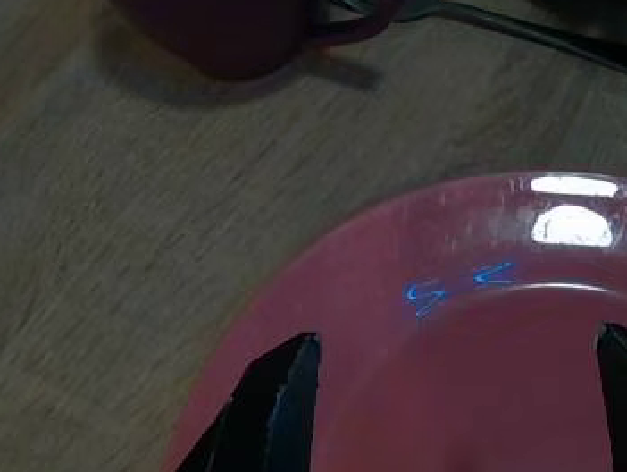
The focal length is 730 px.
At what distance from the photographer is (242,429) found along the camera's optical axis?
0.266 ft

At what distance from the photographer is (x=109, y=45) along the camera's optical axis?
0.312 metres

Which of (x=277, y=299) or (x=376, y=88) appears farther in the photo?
(x=376, y=88)

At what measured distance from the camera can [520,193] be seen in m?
0.225

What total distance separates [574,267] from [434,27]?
13.1cm

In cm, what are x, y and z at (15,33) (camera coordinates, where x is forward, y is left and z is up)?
(32.3, 12.4, 8.5)

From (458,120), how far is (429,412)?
0.118 meters

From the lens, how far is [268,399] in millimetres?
86

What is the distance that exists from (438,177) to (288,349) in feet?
0.544

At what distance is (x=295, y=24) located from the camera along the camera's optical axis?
265 millimetres

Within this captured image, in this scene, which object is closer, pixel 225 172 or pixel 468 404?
pixel 468 404

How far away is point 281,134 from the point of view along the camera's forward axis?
27.5 centimetres

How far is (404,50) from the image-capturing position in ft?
0.966

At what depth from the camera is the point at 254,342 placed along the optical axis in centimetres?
20.5

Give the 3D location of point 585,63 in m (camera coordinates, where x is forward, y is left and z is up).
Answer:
(0.280, -0.107, 0.068)

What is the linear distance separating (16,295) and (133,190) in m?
0.052

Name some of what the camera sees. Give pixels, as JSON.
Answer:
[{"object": "plate", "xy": [568, 424]}]
